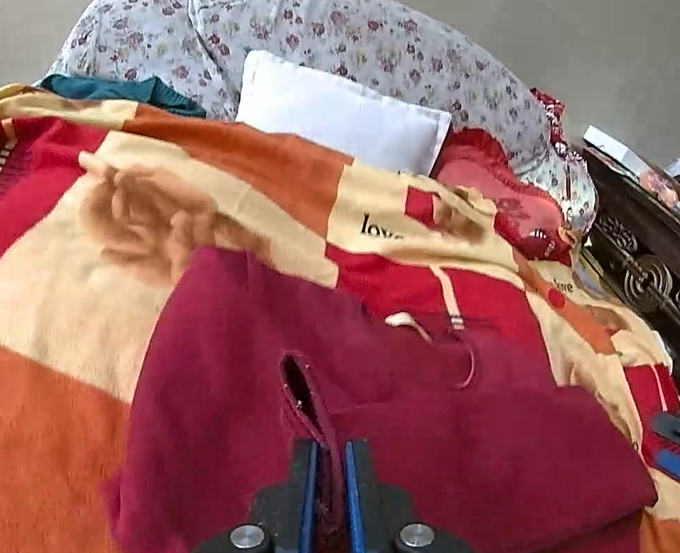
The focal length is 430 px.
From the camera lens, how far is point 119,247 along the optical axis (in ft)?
0.90

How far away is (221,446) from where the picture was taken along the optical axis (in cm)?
19.5

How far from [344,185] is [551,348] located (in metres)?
0.31

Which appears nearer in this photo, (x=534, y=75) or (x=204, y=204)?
(x=204, y=204)

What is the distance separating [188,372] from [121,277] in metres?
0.09

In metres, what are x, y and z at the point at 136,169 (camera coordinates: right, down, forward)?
(-0.176, -0.100, 0.342)

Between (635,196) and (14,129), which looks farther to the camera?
(635,196)

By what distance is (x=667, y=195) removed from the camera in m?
1.06

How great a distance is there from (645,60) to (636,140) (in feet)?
1.12

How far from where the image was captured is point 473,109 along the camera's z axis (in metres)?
0.89

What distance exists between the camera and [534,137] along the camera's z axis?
0.96 m

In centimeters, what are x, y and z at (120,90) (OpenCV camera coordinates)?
(-37.7, -34.0, 63.8)

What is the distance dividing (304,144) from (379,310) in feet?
0.83

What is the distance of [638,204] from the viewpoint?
107.6 cm

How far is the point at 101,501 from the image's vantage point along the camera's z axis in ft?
0.56

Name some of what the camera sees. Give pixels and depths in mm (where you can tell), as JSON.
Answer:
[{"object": "pillows", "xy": [334, 113], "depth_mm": 740}, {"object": "dark red garment", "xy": [404, 463]}]

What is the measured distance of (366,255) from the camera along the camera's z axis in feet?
1.50

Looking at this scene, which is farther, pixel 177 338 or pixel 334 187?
pixel 334 187
